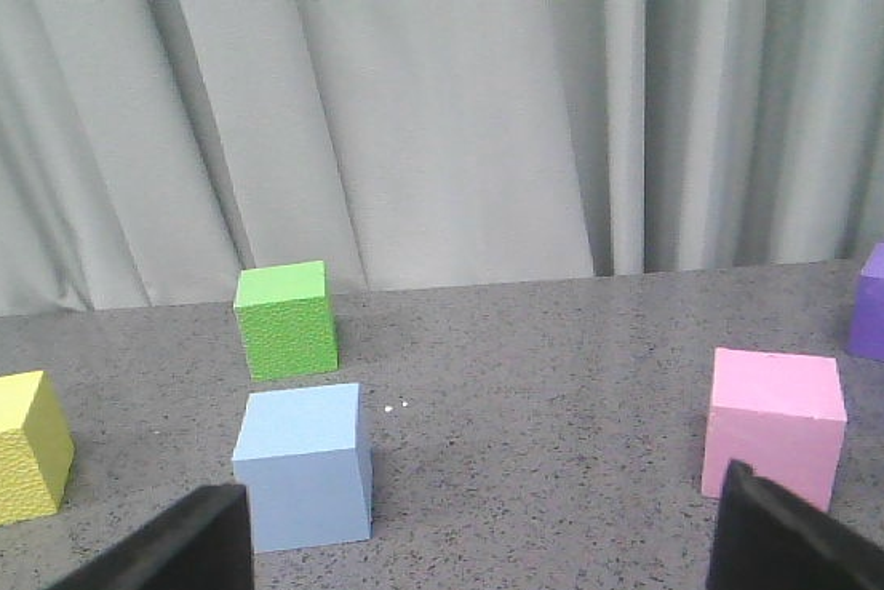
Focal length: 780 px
Prompt: Would you mind estimating how wide the green cube at [285, 317] is, in cm?
Response: 6.3

Prompt: Please tell me the depth of the green cube at [285, 317] as seen from the camera. (in cm)
Response: 53.5

Prompt: From the camera, how far is the yellow cube at [15, 448], in cm?
Response: 42.0

